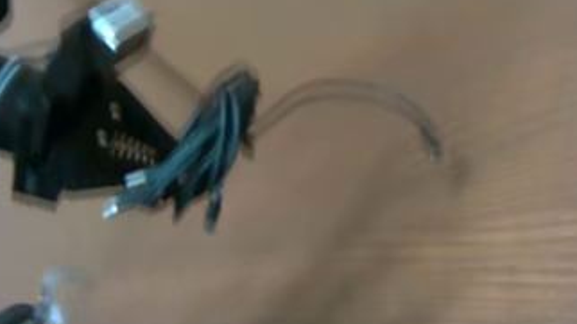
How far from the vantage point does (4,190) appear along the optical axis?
97.8cm

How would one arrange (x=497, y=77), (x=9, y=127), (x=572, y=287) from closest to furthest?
(x=572, y=287), (x=9, y=127), (x=497, y=77)

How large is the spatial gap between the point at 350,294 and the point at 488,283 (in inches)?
5.02

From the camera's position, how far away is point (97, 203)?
3.473 feet

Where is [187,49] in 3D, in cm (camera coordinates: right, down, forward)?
(-18.1, -20.5, 106.2)

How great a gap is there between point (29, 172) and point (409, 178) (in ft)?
0.941

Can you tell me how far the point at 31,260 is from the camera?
0.994 metres

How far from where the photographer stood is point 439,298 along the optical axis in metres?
0.379

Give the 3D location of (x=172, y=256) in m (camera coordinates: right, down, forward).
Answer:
(-0.151, 0.125, 0.799)

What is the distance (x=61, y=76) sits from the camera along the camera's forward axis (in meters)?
0.328

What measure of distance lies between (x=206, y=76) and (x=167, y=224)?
1.068 feet

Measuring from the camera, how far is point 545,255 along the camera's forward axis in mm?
332

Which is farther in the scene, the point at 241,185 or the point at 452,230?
the point at 241,185

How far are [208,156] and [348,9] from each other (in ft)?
1.749

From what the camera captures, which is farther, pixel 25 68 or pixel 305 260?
pixel 305 260

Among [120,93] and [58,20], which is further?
[58,20]

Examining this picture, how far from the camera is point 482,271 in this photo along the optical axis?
363 millimetres

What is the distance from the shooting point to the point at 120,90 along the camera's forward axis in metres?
0.356

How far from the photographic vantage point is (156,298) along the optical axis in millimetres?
752

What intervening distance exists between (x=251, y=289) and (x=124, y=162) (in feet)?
0.867

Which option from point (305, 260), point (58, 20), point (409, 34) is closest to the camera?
point (305, 260)

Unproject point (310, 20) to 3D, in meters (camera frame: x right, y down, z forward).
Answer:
(0.034, -0.212, 0.858)

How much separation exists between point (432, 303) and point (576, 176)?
0.123 metres
